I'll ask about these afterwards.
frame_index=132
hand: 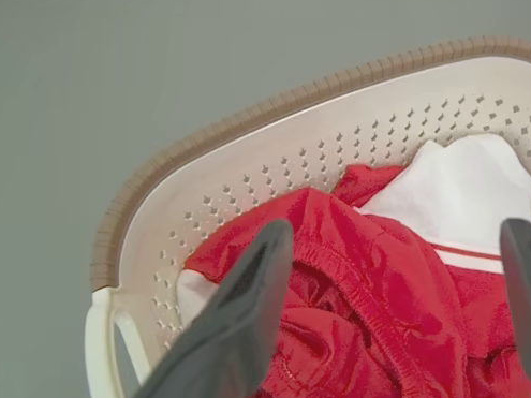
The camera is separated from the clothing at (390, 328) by 304 mm.
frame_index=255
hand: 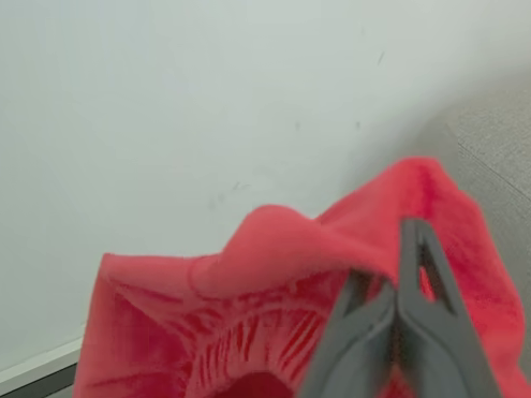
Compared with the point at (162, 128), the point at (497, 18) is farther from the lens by 143 mm.
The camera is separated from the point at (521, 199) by 504 mm.
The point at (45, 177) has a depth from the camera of 566 mm.
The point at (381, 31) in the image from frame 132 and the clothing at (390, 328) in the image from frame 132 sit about 298 mm from each other.
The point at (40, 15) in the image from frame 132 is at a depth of 508 mm.
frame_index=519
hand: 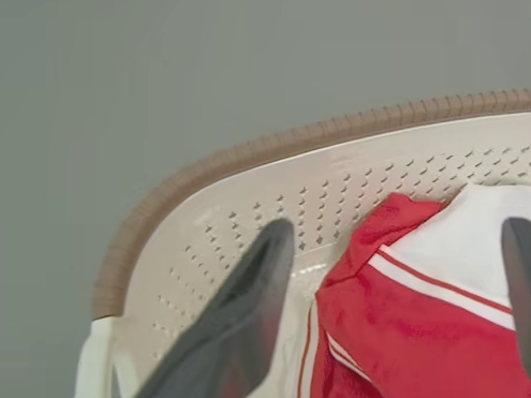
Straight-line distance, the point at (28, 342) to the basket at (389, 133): 257 mm.
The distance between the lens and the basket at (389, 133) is 263 mm.
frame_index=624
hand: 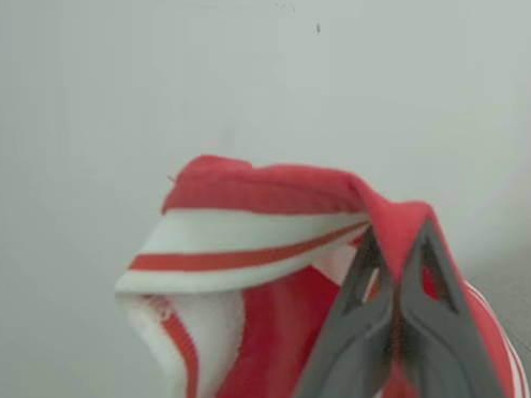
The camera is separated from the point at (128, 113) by 519 mm.
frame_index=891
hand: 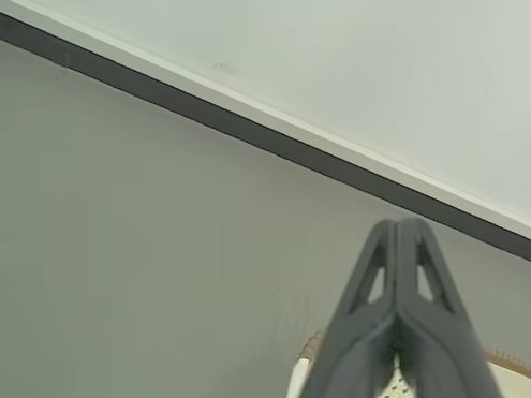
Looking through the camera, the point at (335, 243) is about 710 mm away.
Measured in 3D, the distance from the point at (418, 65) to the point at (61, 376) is 523 mm.
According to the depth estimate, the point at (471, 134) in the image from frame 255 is 576 mm from the camera.
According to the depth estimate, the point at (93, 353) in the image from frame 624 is 613 mm from the camera.
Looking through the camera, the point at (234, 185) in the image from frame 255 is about 681 mm away.
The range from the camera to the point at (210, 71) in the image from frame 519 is 414 mm.
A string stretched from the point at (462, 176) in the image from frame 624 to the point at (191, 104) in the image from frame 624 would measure 390 mm.
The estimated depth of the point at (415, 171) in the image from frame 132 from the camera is 368 mm.
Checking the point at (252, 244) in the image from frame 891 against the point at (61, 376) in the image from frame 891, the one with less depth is the point at (61, 376) in the image from frame 891.
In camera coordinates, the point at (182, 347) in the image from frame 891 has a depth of 556 mm.
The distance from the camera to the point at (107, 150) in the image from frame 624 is 527 mm.
